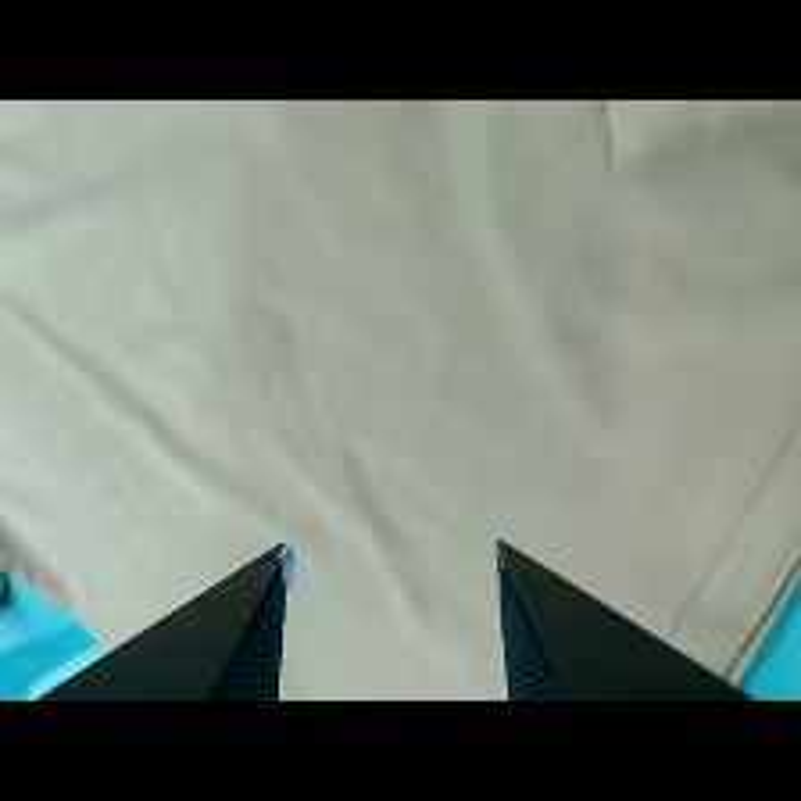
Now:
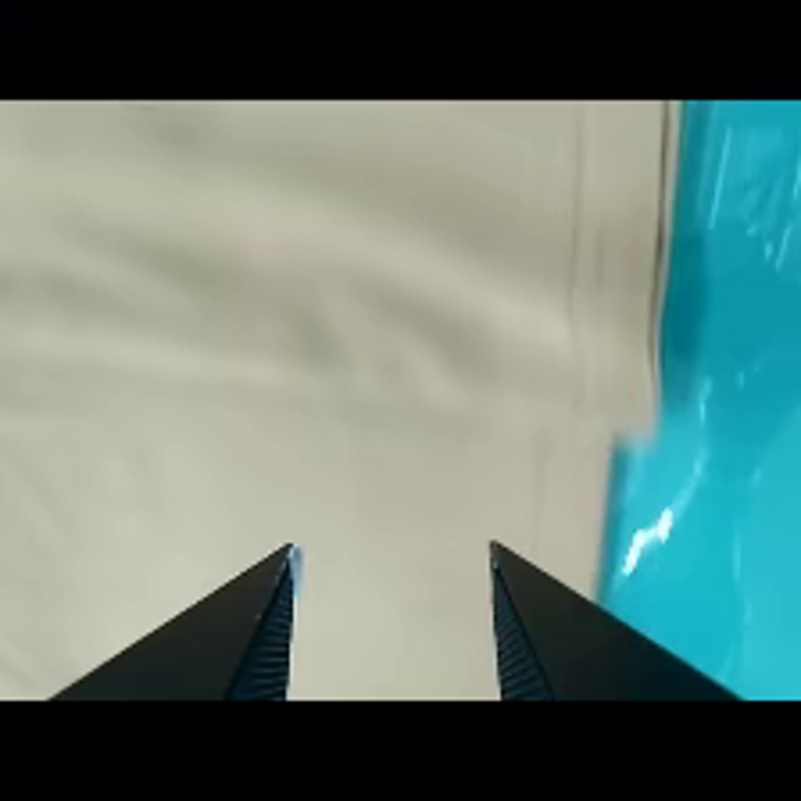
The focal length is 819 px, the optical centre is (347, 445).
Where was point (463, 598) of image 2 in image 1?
hidden
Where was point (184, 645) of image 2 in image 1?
on the gripper
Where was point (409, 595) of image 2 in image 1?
hidden
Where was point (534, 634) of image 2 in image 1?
on the gripper
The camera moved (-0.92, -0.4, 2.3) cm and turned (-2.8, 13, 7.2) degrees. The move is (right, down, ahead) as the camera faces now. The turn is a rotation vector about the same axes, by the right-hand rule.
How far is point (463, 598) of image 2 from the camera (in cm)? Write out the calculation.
Match in image 1: hidden, so can't triangulate
Depth by eye ≈ 31.7 cm
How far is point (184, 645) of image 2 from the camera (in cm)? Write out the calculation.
Match in image 1: it moves with the camera, so can't triangulate
Depth by eye ≈ 11.8 cm
